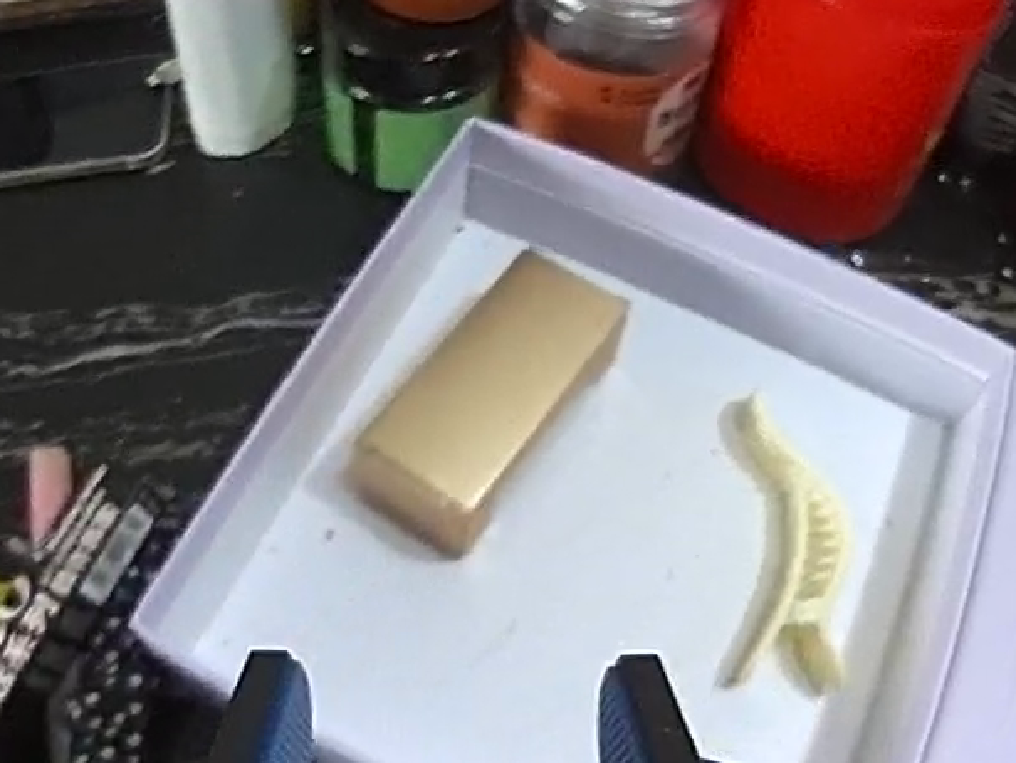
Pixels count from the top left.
> Where, left or right, would the cream plastic hair clip be in a top-bottom flipped copy of the picture?
right
> Which side of the image has the cream plastic hair clip in it, right or left?
right
